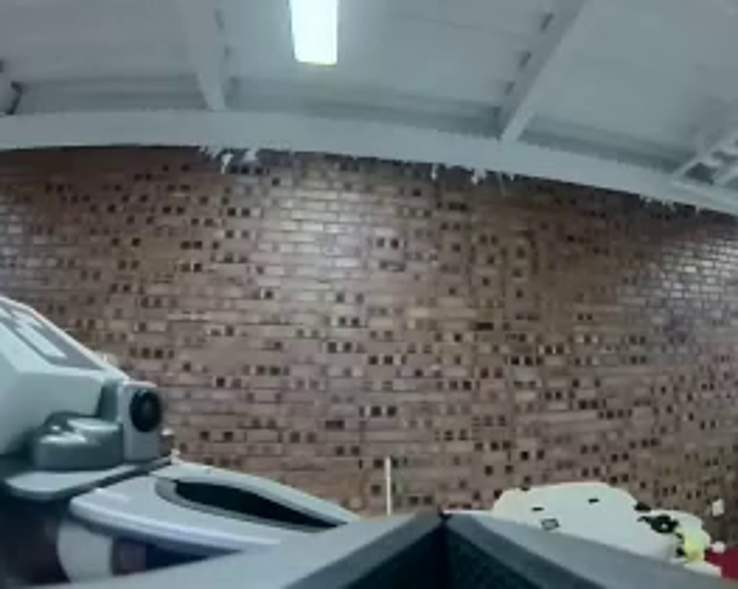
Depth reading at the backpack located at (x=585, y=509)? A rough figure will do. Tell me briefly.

0.9 m from the camera.

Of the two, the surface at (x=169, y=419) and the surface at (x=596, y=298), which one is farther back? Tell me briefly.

The surface at (x=596, y=298) is further.

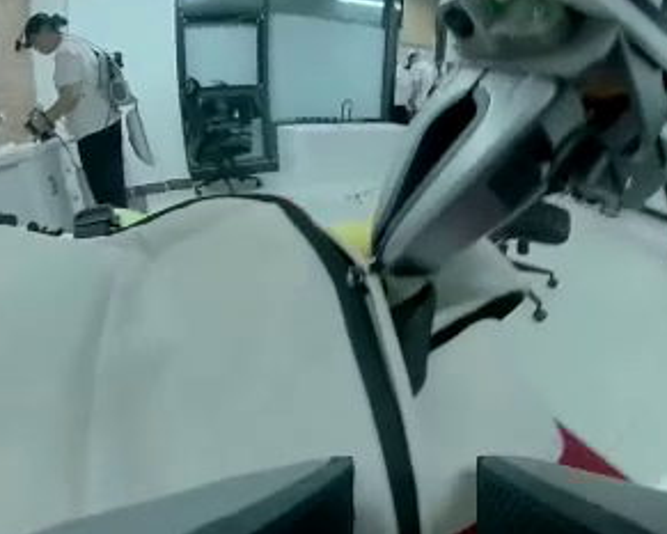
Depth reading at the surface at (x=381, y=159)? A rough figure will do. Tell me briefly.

3.6 m from the camera.

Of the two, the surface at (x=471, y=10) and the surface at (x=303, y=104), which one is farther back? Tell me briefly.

The surface at (x=303, y=104) is further.

